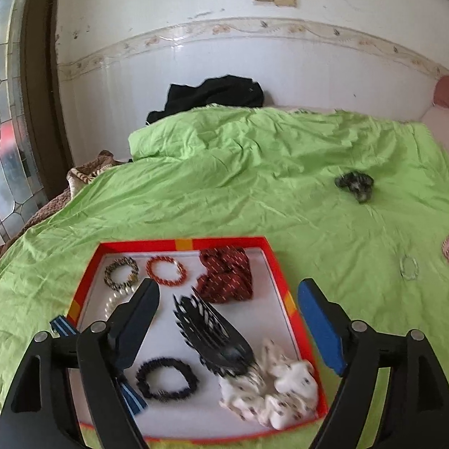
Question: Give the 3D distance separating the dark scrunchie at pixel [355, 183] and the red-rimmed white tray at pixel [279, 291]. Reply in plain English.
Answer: My estimate is 34.8 centimeters.

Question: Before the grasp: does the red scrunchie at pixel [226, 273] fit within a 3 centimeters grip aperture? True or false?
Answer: False.

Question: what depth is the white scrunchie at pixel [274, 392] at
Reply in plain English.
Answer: It's roughly 14.3 centimeters from the lens.

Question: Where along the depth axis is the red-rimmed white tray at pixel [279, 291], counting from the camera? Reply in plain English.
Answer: Estimated at 26.9 centimeters.

